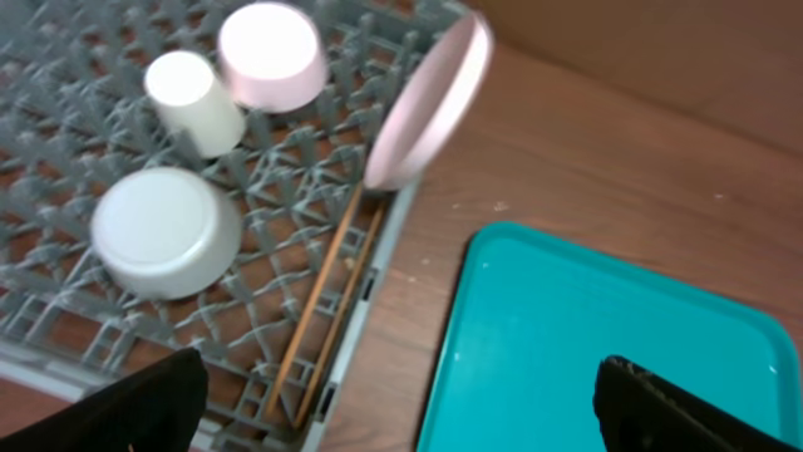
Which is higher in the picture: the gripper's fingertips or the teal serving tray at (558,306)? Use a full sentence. In the picture, the teal serving tray at (558,306) appears higher than the gripper's fingertips.
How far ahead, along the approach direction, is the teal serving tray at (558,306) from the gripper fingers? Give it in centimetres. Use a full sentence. Along where the gripper points, the separation between its tips and the teal serving tray at (558,306) is 30.6 cm.
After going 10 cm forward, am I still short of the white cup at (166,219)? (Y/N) Y
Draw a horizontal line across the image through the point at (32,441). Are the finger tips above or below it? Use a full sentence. In the image, the finger tips are above the point at (32,441).
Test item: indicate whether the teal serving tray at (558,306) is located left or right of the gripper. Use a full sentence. To grasp the teal serving tray at (558,306), the jaws have to slide right.
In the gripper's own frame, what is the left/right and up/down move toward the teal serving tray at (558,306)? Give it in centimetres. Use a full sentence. Aligning the claw with the teal serving tray at (558,306) in the gripper frame takes 17.8 cm to the right and 21.4 cm down.
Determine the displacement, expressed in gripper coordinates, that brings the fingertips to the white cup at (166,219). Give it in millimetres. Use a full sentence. The TCP reaches the white cup at (166,219) after a tool-frame translation of 194 mm to the left, 68 mm down and 230 mm forward.
